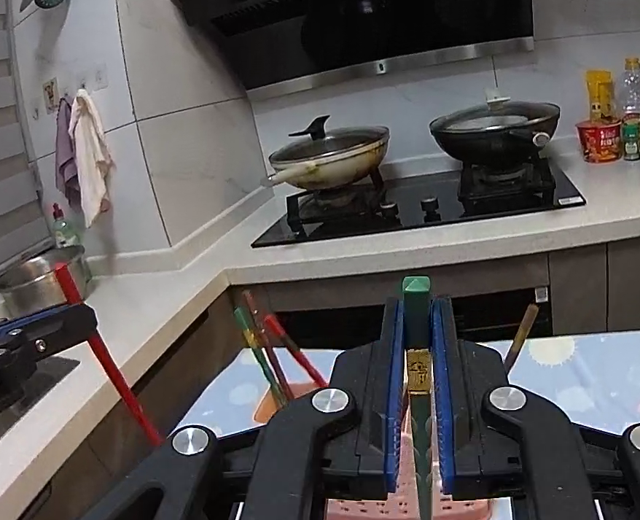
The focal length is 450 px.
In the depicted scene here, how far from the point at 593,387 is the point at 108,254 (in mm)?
1135

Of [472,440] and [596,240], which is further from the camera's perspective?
[596,240]

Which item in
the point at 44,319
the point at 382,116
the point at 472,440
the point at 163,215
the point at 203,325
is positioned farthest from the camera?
the point at 382,116

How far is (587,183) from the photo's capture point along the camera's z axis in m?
0.910

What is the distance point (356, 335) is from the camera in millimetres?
988

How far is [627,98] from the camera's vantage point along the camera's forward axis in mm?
1006

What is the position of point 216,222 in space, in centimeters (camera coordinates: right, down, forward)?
(-28.7, -9.7, 122.0)

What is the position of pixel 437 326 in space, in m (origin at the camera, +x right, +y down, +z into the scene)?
(0.028, 0.016, 0.107)

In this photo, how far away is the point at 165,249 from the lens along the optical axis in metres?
1.055

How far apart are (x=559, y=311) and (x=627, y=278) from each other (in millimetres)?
156

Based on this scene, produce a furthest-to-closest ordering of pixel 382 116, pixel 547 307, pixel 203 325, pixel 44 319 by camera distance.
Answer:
pixel 382 116 > pixel 203 325 > pixel 547 307 > pixel 44 319

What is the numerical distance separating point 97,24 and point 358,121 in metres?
0.839

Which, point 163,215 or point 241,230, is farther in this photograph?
point 241,230

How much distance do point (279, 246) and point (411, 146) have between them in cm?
57.7

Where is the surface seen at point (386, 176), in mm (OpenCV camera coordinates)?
(205, -259, 1374)

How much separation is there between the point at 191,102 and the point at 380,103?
57.4cm

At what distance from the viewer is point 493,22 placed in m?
1.031

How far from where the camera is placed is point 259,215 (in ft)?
4.471

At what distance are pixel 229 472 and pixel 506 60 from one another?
4.454 ft

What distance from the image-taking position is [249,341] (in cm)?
41.3

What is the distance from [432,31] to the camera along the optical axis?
3.613ft

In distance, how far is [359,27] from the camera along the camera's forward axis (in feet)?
3.726

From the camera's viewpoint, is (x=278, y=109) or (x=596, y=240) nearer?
(x=596, y=240)
